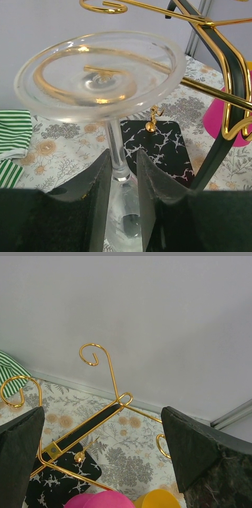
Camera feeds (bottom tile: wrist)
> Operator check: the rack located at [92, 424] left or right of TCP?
Looks like left.
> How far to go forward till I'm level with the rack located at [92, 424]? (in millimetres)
69mm more.
